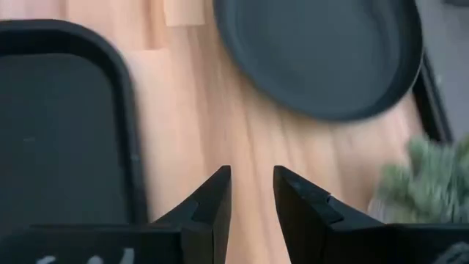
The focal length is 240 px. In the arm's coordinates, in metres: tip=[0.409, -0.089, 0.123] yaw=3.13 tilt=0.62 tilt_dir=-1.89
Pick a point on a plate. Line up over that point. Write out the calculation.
Plate: at (322, 50)
Going straight down, the gripper lands at: (216, 181)
Error right in the picture ≈ 0.125 m
Error up in the picture ≈ 0.155 m
Picture right, in the arm's axes = (cos(yaw), sin(yaw)) = (cos(3.13), sin(3.13)) = (-1.000, 0.012)
Picture up, in the arm's axes = (-sin(yaw), cos(yaw)) = (-0.012, -1.000)
Move = error right × picture right + error up × picture up = 0.125 × (-1.000, 0.012) + 0.155 × (-0.012, -1.000) = (-0.127, -0.153) m
Goal = tip + move = (0.409, -0.089) + (-0.127, -0.153) = (0.282, -0.242) m
Length of the move = √((-0.127)² + (-0.153)²) = 0.199 m
Already lined up (within 0.02 m)? 0.199 ≥ 0.02, so no
